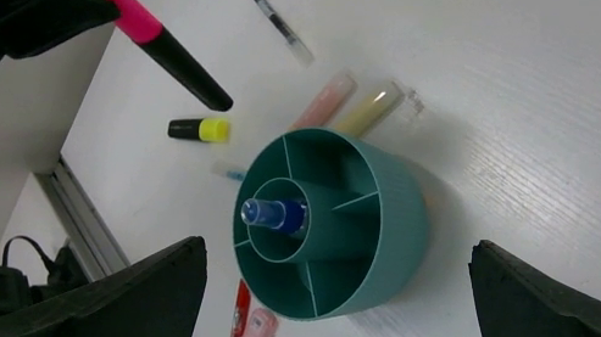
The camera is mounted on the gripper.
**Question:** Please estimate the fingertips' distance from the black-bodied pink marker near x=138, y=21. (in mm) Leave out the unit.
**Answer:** 194

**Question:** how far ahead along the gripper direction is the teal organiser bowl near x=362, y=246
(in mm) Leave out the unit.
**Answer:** 133

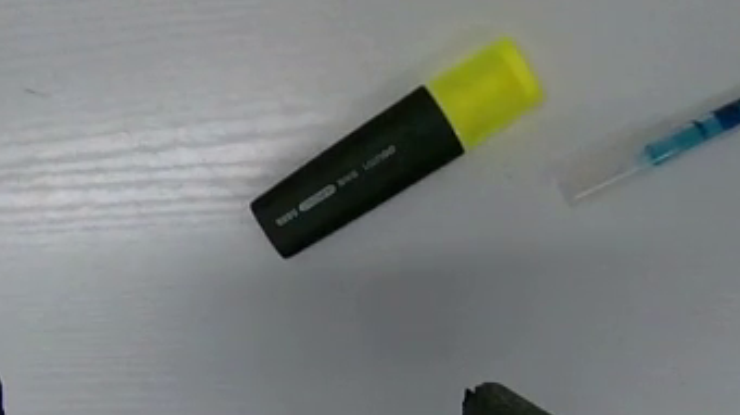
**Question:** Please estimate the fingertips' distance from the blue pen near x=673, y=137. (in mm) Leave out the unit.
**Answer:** 221

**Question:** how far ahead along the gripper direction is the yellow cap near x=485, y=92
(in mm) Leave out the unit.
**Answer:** 153

